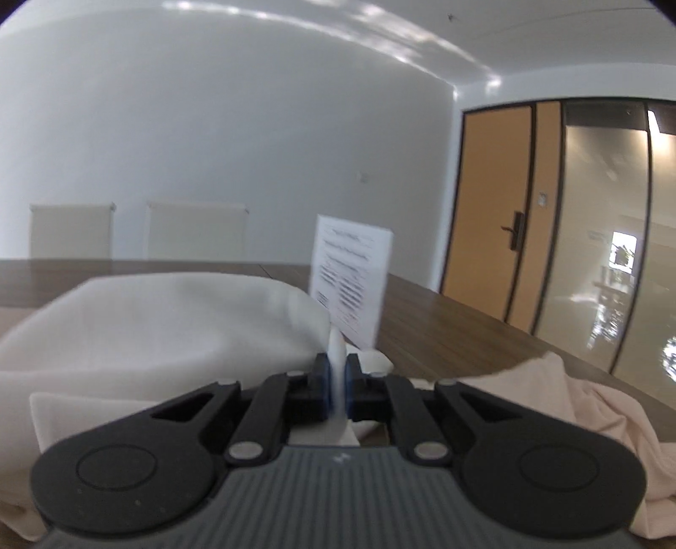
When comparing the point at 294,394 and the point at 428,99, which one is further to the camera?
the point at 428,99

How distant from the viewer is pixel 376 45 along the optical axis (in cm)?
243.2

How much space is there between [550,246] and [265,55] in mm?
2961

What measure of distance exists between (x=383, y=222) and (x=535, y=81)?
2256 millimetres

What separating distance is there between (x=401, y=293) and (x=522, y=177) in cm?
243.1

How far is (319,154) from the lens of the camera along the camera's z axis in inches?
98.95

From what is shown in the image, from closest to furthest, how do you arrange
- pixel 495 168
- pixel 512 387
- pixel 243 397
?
pixel 243 397
pixel 512 387
pixel 495 168

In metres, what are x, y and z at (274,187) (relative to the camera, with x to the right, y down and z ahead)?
(-0.505, -0.796, 2.395)

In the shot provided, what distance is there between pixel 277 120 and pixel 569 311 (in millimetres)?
2944

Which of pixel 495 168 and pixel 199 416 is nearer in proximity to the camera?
pixel 199 416

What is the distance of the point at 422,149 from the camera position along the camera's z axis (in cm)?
303.1

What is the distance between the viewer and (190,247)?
1.122 meters

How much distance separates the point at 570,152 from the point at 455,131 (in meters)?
1.394

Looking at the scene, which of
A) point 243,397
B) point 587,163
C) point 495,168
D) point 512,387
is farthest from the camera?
point 495,168

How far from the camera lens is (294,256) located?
263.3 cm

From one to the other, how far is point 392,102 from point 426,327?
2.821 meters

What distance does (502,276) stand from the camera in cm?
277.7

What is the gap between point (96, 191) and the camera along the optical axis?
169.9cm

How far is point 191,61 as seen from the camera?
177.5cm

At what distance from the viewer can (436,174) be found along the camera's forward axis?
10.493ft

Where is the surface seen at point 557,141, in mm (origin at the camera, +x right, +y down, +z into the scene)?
(1997, -1331, 2125)

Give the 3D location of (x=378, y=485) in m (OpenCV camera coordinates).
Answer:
(0.007, 0.035, 0.047)

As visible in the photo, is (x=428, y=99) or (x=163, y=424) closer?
(x=163, y=424)
